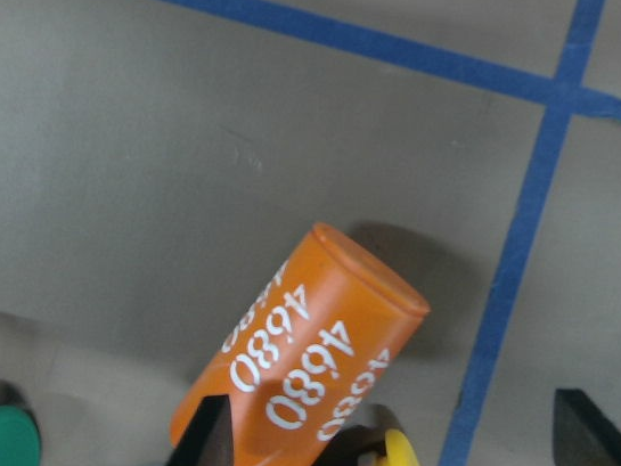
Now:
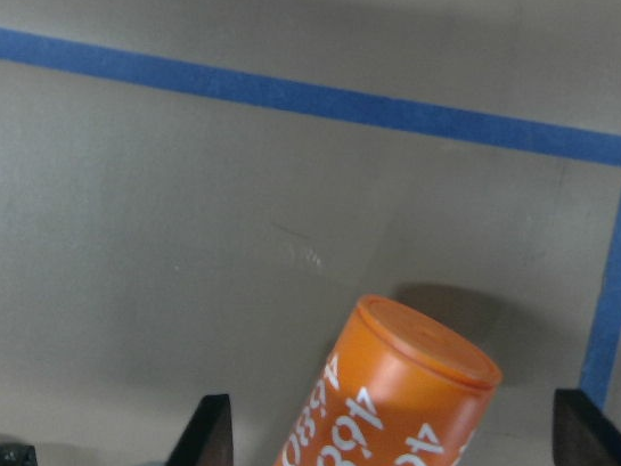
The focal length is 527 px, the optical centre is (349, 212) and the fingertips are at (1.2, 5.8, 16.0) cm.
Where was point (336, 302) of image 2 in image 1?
[274, 210]
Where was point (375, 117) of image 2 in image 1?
[322, 37]
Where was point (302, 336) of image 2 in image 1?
[243, 242]
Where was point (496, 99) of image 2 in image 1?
[434, 32]
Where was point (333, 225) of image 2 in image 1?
[276, 132]
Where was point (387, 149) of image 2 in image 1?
[332, 68]
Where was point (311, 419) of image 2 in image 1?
[253, 310]
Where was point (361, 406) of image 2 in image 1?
[296, 299]
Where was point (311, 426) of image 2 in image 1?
[251, 315]
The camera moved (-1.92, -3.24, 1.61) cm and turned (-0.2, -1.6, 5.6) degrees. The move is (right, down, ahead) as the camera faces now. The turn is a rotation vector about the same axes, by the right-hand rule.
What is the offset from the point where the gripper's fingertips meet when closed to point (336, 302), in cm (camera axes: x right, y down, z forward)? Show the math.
In image 1: (274, 210)
Lens distortion: small
With the camera's turn undone = (274, 210) rotated by (0.2, 1.6, -5.6) degrees = (289, 215)
Disparity in y = 215 - 302 = -87 px
Pixels from centre = 215 - 212 = 3 px
Depth = (focal length * move down - pixels from centre * move ahead) / disparity = (527 * (-3.24) - 3 * 1.61) / (-87) = (-1707.48 - 4.83) / (-87) = -1712.31 / (-87) = 19.7 cm
Right of the camera = (x - centre x) * depth / focal length = (336 - 349) * 19.7 / 527 = -0.5 cm
Down from the camera = (y - centre y) * depth / focal length = (302 - 212) * 19.7 / 527 = 3.4 cm
From the fingertips = (right, down, depth) - fingertips = (-0.5, 3.4, 19.7) - (1.2, 5.8, 16.0) = (-1.7, -2.4, 3.7) cm
If I closed now, would that point be between the fingertips? no
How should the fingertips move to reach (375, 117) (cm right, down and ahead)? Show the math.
In image 1: (322, 37)
Lens distortion: small
With the camera's turn undone = (322, 37) rotated by (0.2, 1.6, -5.6) degrees = (320, 38)
Disparity in y = 38 - 117 = -79 px
Pixels from centre = 38 - 212 = -174 px
Depth = (focal length * move down - pixels from centre * move ahead) / disparity = (527 * (-3.24) - (-174) * 1.61) / (-79) = (-1707.48 - (-280.14)) / (-79) = -1427.34 / (-79) = 18.1 cm
Right of the camera = (x - centre x) * depth / focal length = (375 - 349) * 18.1 / 527 = 0.9 cm
Down from the camera = (y - centre y) * depth / focal length = (117 - 212) * 18.1 / 527 = -3.3 cm
From the fingertips = (right, down, depth) - fingertips = (0.9, -3.3, 18.1) - (1.2, 5.8, 16.0) = (-0.3, -9.1, 2.1) cm
If I closed now, would that point be between the fingertips? no
